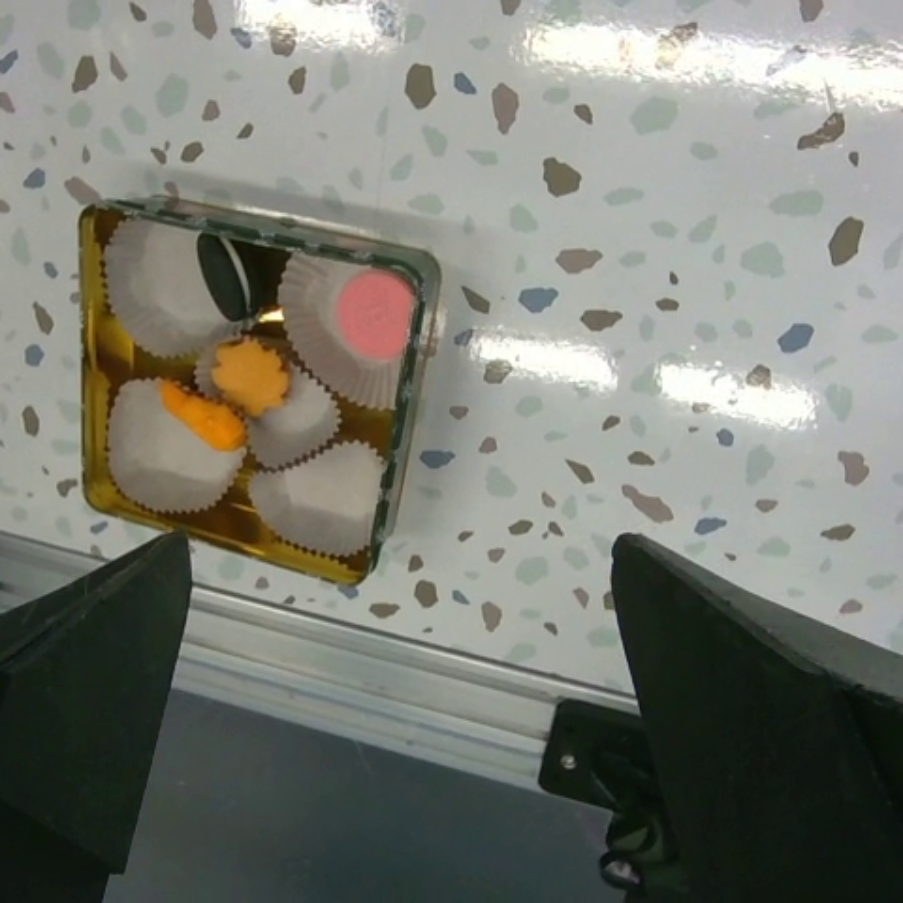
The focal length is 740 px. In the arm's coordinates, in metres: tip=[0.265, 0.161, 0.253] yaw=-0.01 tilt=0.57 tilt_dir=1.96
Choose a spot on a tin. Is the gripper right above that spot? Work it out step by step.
Tin: pixel (392, 480)
Where the gripper would land: (522, 334)
Offset right in the image ≈ -0.057 m
Offset up in the image ≈ -0.069 m
Image right, in the arm's axes = (cos(yaw), sin(yaw)) = (cos(-0.01), sin(-0.01)) = (1.000, -0.010)
Image up, in the arm's axes = (-sin(yaw), cos(yaw)) = (0.010, 1.000)
Move = offset right * image right + offset up * image up = -0.057 * (1.000, -0.010) + (-0.069) * (0.010, 1.000) = (-0.058, -0.068) m
Goal = tip + move = (0.265, 0.161) + (-0.058, -0.068) = (0.207, 0.093) m
Distance to move = sqrt((-0.058)^2 + (-0.068)^2) = 0.089 m
Lined up (within 0.02 m)? 0.089 >= 0.02, so no
